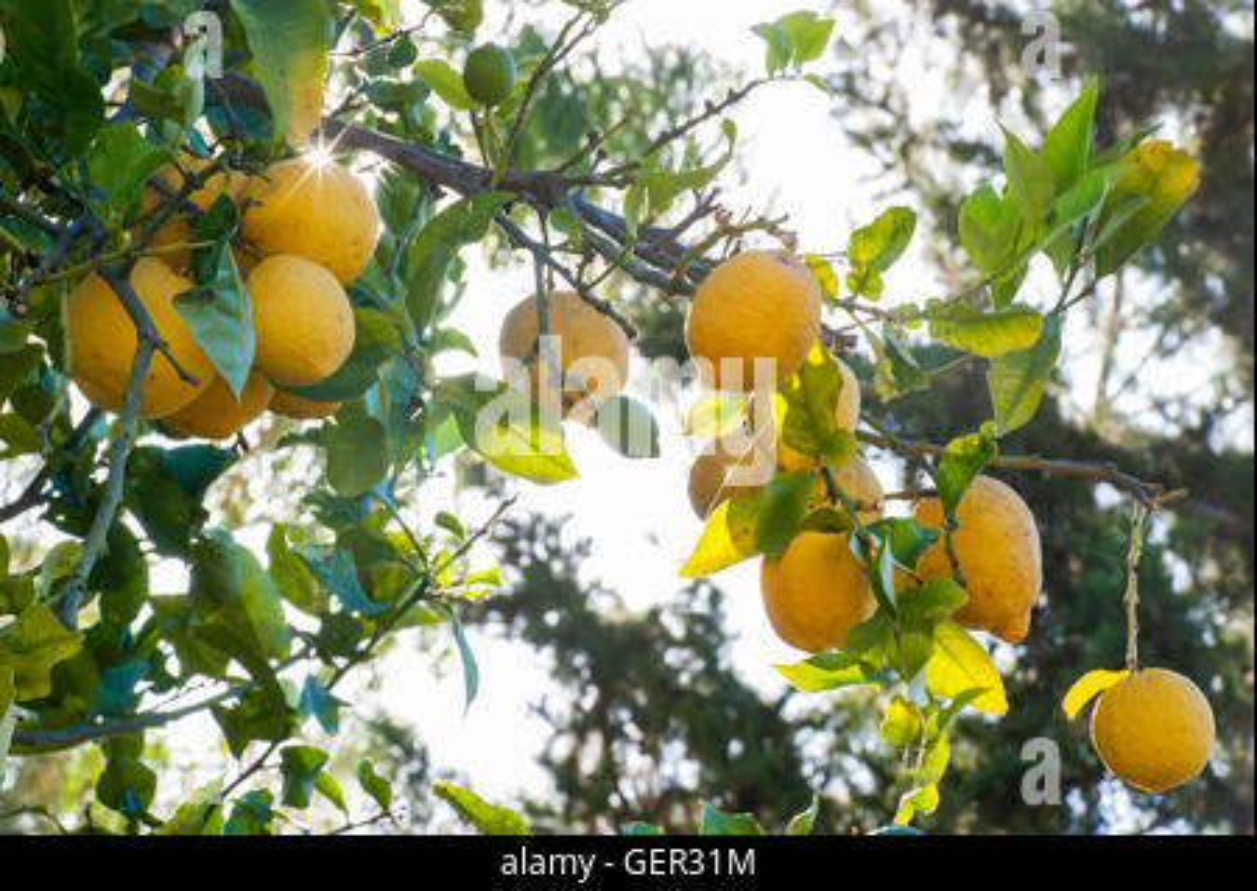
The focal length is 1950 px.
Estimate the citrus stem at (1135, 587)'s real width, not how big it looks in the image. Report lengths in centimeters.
I'd estimate 0.6 cm.
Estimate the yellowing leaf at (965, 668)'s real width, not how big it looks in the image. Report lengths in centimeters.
I'd estimate 3.4 cm.
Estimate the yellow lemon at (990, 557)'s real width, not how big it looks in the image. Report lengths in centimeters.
I'd estimate 6.2 cm.
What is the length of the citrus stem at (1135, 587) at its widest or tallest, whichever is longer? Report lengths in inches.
I make the citrus stem at (1135, 587) about 3.6 in.
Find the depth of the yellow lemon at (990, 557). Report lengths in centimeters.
Depth: 101.5 cm.
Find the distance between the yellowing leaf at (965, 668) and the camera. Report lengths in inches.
I'd say 38.7 in.
